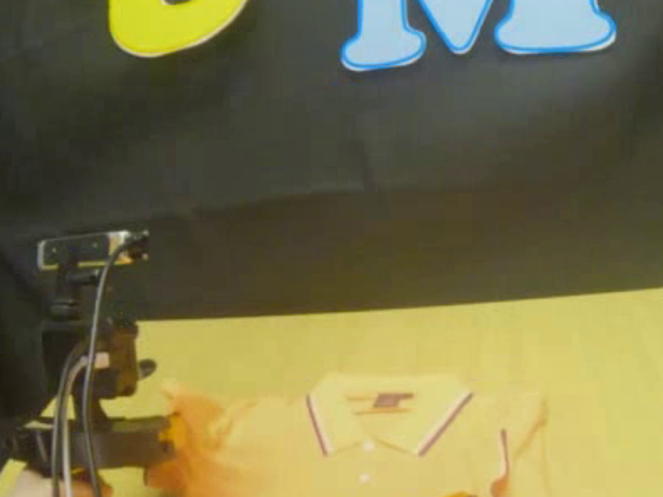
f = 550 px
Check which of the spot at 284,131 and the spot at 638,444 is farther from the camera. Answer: spot at 284,131
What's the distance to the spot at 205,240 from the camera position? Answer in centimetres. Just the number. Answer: 84.0
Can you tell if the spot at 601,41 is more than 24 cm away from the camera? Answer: Yes
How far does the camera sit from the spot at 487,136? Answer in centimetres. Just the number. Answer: 65.4
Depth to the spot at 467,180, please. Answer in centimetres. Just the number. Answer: 68.1
